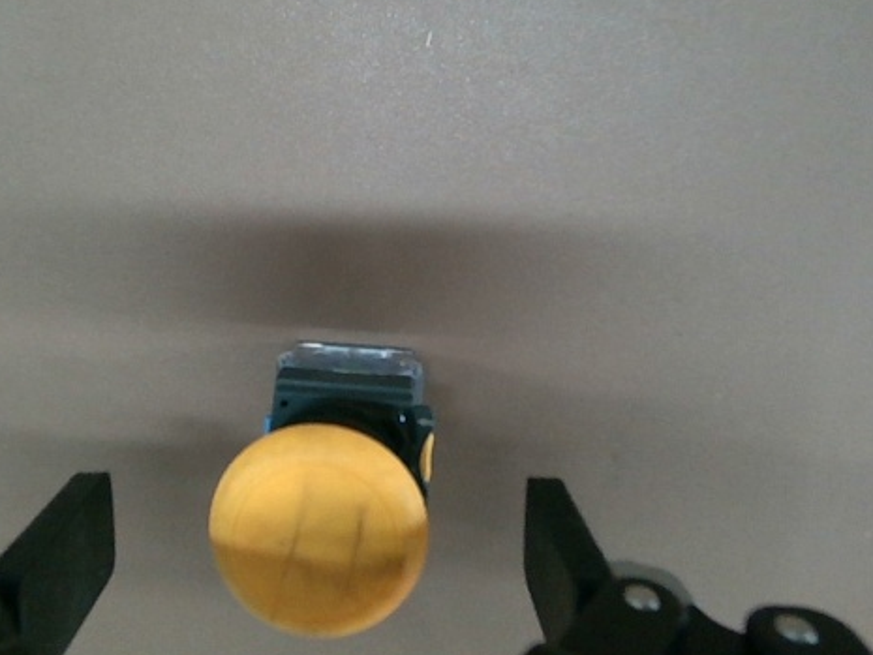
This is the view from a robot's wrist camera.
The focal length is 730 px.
Before I do anything, I need to know how wide the yellow button at (318,530) is. Give it in millimeters. Roughly is fine. Don't use digits.
Answer:
thirty-eight millimetres
How much distance separates the camera from the yellow button at (318,530) in millimeters? Roughly is fine. Don't use digits.
Answer:
one hundred twenty-five millimetres
